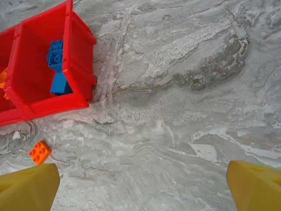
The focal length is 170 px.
Compared with the jaws, the orange brick at pixel (40, 152) is off to the left.
For the fingertips to be even with the orange brick at pixel (40, 152), the arm must advance 6.6 in.
